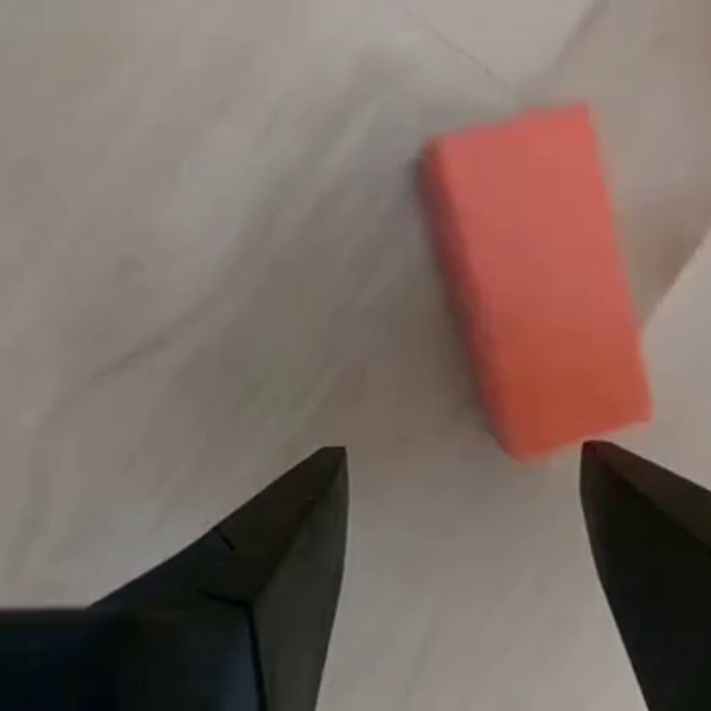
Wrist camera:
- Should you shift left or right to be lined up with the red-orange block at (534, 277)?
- Right
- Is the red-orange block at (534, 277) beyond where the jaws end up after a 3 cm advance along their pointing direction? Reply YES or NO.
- NO
